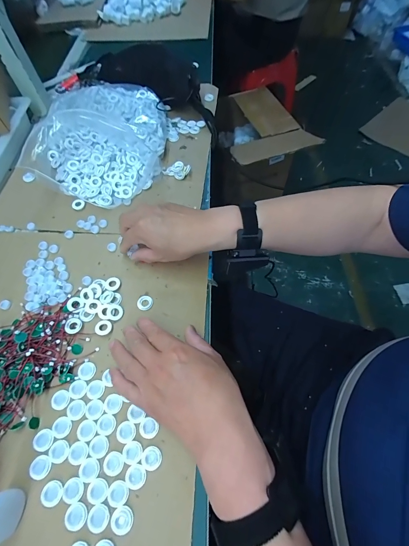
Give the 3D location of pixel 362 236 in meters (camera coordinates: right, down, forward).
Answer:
(0.219, -0.050, 0.370)

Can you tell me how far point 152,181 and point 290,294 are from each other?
33.61 inches

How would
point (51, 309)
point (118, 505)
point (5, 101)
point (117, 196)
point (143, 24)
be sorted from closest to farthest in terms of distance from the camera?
1. point (118, 505)
2. point (51, 309)
3. point (117, 196)
4. point (5, 101)
5. point (143, 24)

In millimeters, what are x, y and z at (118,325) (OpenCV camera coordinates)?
(-125, 76, 392)

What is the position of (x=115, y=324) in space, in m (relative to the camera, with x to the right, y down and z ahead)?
(-0.130, 0.076, 0.392)

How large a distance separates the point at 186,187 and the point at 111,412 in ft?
1.32

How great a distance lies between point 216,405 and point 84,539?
199 millimetres

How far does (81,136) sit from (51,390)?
516mm

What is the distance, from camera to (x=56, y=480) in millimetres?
304

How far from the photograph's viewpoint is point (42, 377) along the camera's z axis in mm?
350

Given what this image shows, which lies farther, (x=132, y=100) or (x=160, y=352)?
(x=132, y=100)

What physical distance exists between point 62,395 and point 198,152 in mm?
499

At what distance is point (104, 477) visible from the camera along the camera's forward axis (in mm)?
303

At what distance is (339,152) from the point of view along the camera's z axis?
5.282 feet

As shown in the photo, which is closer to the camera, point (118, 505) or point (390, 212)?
point (118, 505)

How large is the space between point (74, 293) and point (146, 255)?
12.9 centimetres

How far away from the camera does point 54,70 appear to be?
3.286 ft

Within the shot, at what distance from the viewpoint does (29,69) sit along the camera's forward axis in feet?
1.96

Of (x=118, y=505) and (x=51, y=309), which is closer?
(x=118, y=505)

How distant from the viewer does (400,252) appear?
368 mm

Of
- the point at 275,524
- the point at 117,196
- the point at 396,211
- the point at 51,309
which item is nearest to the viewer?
the point at 275,524

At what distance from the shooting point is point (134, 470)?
305 millimetres

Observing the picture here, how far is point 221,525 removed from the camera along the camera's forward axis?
233mm
